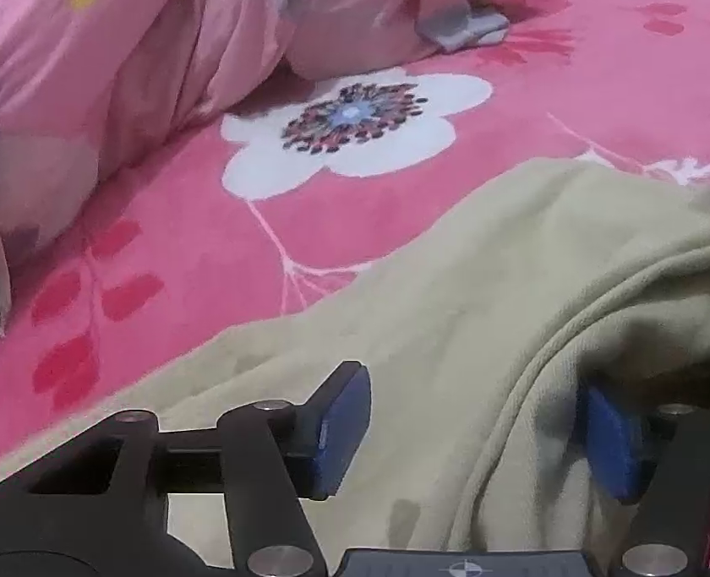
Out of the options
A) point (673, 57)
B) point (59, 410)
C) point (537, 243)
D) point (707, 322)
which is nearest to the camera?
point (707, 322)

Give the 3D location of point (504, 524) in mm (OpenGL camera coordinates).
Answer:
(31, -52, -129)

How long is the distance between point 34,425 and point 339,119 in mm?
359

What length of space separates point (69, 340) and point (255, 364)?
0.191 metres

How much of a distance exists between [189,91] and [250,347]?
0.406 m

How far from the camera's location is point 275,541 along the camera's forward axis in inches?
2.77

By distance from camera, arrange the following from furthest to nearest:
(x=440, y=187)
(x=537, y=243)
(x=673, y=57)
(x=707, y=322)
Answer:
1. (x=673, y=57)
2. (x=440, y=187)
3. (x=537, y=243)
4. (x=707, y=322)

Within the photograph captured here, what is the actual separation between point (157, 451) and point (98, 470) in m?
0.010

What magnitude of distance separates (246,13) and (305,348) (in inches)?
16.99

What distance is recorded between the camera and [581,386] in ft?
0.440

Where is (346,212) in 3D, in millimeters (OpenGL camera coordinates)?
(-6, 49, -410)

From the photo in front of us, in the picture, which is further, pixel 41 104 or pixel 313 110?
pixel 313 110

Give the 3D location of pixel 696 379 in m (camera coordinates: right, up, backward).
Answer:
(0.091, -0.026, -0.151)

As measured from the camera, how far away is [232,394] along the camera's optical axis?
239 millimetres

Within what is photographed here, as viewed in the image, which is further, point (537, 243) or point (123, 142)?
point (123, 142)

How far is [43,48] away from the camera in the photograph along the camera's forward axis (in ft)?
1.363

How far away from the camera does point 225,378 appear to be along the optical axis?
26.1 cm

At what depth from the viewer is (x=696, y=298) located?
0.453 feet

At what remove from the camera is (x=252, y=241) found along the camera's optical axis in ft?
1.377

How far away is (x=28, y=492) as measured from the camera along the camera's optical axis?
76mm

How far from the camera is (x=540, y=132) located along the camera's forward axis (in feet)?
1.405

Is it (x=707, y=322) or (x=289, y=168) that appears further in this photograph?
(x=289, y=168)

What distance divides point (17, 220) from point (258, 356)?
11.57 inches
